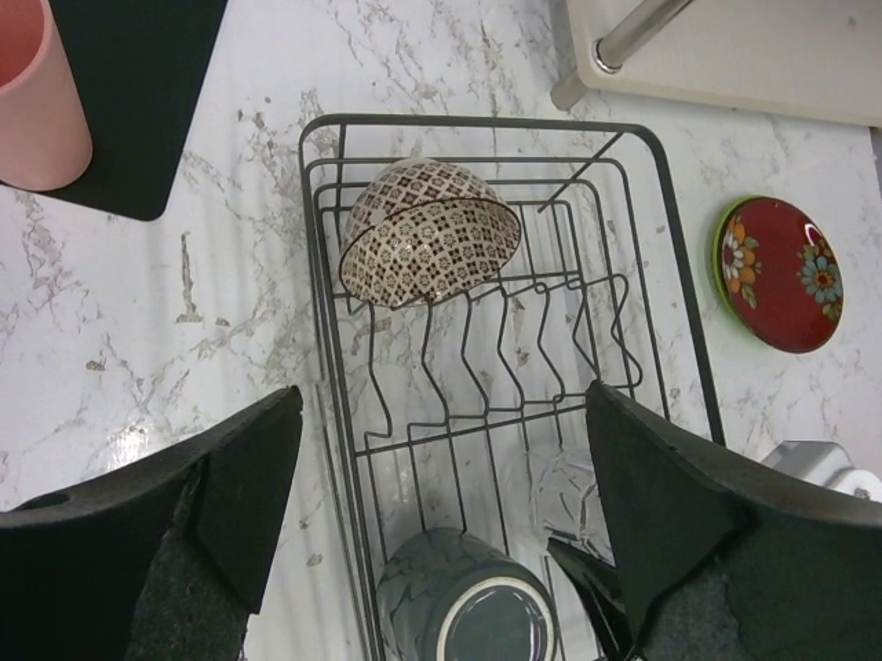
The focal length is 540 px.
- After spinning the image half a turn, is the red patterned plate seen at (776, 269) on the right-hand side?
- no
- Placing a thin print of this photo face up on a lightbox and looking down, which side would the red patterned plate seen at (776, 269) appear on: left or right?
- right
